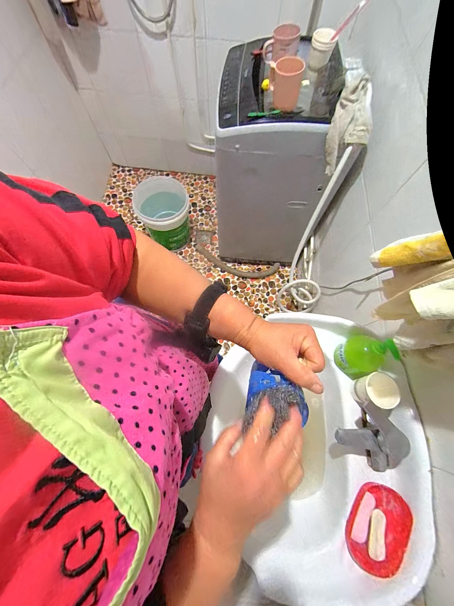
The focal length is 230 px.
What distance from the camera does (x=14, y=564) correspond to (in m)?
0.11

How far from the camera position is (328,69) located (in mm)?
637

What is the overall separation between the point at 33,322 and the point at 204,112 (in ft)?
5.38

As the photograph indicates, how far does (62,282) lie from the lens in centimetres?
17.1

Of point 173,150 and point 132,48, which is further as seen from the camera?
point 173,150

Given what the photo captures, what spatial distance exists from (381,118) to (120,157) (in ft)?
5.23

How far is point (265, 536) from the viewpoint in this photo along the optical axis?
1.616ft

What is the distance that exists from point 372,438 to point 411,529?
6.69 inches

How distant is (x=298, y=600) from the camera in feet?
1.39

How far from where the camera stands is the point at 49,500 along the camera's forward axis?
126 mm

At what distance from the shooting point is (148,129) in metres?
1.46

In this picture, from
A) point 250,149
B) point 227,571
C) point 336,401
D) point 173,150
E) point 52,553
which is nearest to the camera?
point 52,553

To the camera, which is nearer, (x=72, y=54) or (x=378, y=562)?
(x=378, y=562)

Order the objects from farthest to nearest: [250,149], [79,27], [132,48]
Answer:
[132,48] → [79,27] → [250,149]

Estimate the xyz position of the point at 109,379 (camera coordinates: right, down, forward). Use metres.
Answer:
(-0.089, 0.058, 0.171)

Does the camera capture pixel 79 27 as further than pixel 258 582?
Yes

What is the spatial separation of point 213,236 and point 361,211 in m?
0.94

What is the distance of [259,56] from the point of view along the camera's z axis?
76.3 centimetres

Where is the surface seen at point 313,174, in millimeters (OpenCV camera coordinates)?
(320, -471, 831)

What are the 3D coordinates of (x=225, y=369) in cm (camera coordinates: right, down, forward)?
(-0.5, 17.1, 58.3)

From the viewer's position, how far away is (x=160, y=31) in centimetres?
102.5

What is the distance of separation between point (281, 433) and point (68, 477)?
19.0 centimetres

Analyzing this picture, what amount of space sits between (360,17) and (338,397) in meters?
1.45
